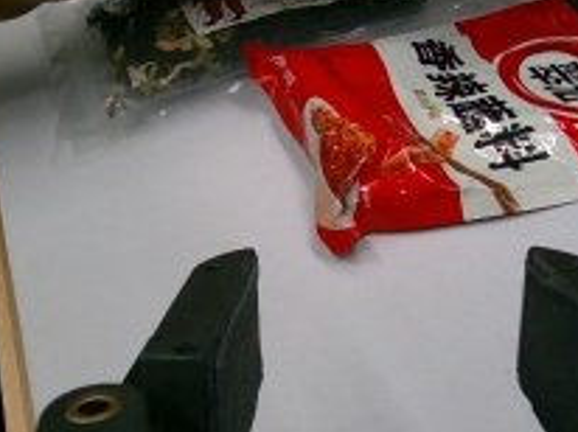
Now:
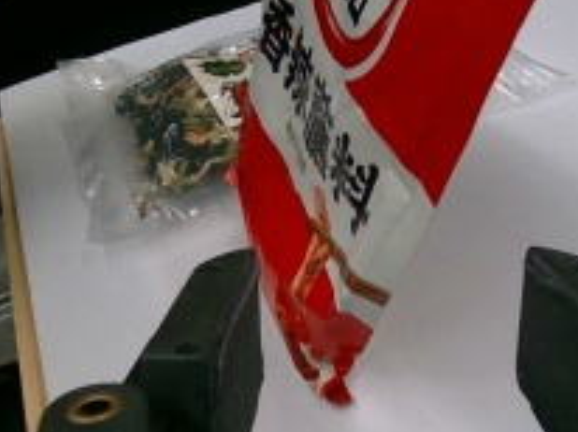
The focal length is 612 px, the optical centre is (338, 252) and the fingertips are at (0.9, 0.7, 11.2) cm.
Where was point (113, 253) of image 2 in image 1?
[81, 149]
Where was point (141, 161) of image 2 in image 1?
[112, 67]
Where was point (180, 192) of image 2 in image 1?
[150, 93]
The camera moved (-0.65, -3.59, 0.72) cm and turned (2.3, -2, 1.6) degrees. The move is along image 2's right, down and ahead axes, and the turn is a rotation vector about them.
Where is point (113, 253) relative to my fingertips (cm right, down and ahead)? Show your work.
Match in image 1: (81, 149)
Lens distortion: small
Corrected for the turn = (81, 149) rotated by (-2.3, 2, -1.6) degrees = (105, 182)
Shift in y = 182 - 253 = -71 px
Pixels from centre = 182 - 252 = -70 px
Depth = (focal length × move down - pixels from centre × move ahead) / shift = (612 × (-3.59) - (-70) × 0.72) / (-71) = (-2197.08 - (-50.4)) / (-71) = -2146.68 / (-71) = 30.2 cm
Right of the camera = (x - centre x) × depth / focal length = (113 - 338) × 30.2 / 612 = -11.1 cm
Down from the camera = (y - centre y) × depth / focal length = (253 - 252) × 30.2 / 612 = 0.0 cm
Offset = (right, down, depth) - fingertips = (-11.1, 0.0, 30.2) - (0.9, 0.7, 11.2) = (-12.0, -0.7, 19.0) cm
Is that point where the fingertips would close? no
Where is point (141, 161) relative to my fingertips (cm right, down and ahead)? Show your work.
Match in image 1: (112, 67)
Lens distortion: small
Corrected for the turn = (112, 67) rotated by (-2.3, 2, -1.6) degrees = (134, 101)
Shift in y = 101 - 161 = -60 px
Pixels from centre = 101 - 252 = -151 px
Depth = (focal length × move down - pixels from centre × move ahead) / shift = (612 × (-3.59) - (-151) × 0.72) / (-60) = (-2197.08 - (-108.72)) / (-60) = -2088.36 / (-60) = 34.8 cm
Right of the camera = (x - centre x) × depth / focal length = (141 - 338) × 34.8 / 612 = -11.2 cm
Down from the camera = (y - centre y) × depth / focal length = (161 - 252) × 34.8 / 612 = -5.2 cm
Offset = (right, down, depth) - fingertips = (-11.2, -5.2, 34.8) - (0.9, 0.7, 11.2) = (-12.1, -5.9, 23.6) cm
Is that point where the fingertips would close? no
